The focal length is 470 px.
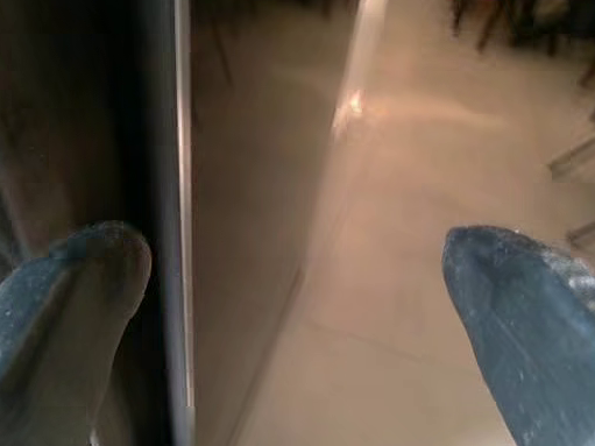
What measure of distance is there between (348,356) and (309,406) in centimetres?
12.3

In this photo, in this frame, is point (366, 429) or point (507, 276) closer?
point (507, 276)

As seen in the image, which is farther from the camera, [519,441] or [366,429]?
[366,429]

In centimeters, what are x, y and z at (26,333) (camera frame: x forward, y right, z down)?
(6.0, -3.6, 1.5)

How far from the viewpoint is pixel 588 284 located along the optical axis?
0.225ft

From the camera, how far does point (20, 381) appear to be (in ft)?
0.190

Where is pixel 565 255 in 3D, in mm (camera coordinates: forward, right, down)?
(79, 44, 5)

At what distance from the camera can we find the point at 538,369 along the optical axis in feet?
0.233

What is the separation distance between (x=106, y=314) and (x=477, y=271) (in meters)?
0.068

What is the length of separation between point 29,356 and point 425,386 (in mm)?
927

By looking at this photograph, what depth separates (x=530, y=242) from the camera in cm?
8.4

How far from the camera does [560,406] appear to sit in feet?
0.225

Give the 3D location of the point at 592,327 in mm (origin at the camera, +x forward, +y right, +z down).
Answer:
(63, 38, 14)

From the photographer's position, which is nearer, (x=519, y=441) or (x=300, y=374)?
(x=519, y=441)

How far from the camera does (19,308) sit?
0.062m

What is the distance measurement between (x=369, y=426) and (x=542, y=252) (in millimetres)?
853

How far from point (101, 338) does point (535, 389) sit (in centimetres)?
7.3

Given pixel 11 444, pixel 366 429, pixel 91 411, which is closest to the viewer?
pixel 11 444

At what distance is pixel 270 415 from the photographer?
0.828 metres

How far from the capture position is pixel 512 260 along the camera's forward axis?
0.078m

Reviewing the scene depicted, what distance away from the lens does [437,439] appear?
0.849 meters

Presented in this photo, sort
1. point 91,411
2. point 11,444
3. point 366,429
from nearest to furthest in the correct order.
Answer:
1. point 11,444
2. point 91,411
3. point 366,429
